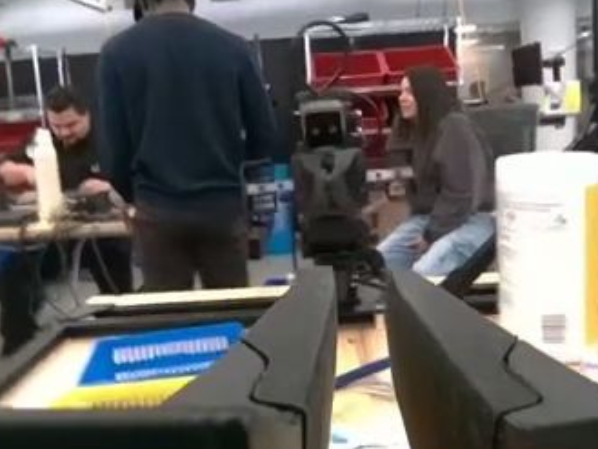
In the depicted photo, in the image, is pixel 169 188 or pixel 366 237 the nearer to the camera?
pixel 366 237

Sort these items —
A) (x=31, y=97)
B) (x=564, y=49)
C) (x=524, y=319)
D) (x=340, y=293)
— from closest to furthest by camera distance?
(x=524, y=319) → (x=340, y=293) → (x=31, y=97) → (x=564, y=49)

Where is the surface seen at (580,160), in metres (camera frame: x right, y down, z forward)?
(0.282, -0.064, 0.580)

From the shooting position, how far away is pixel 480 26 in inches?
176.05

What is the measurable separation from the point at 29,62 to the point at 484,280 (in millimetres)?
3900

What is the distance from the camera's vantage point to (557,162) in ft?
1.902

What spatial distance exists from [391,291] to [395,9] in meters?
4.878

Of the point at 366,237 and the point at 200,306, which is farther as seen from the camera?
the point at 200,306

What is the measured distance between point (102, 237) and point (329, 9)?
10.054 feet

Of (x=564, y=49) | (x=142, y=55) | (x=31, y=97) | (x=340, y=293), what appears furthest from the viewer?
(x=564, y=49)

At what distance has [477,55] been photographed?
4144 millimetres

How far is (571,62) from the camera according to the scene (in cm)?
422.9

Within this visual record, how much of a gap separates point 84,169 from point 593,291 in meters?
2.362

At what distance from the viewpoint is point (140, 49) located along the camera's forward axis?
149.8cm

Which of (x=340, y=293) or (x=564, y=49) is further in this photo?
(x=564, y=49)

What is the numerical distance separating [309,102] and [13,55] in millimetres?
3980

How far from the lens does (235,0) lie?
4.640 metres

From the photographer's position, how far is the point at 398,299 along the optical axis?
0.093 meters

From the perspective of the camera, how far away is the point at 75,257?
2.458 meters

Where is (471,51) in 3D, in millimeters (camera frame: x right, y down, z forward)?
(1244, -1244, 4157)

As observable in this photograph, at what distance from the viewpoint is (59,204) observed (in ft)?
7.755

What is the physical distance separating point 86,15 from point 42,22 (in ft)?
1.152

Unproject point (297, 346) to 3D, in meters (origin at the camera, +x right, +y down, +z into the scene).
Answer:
(0.000, 0.015, 0.075)
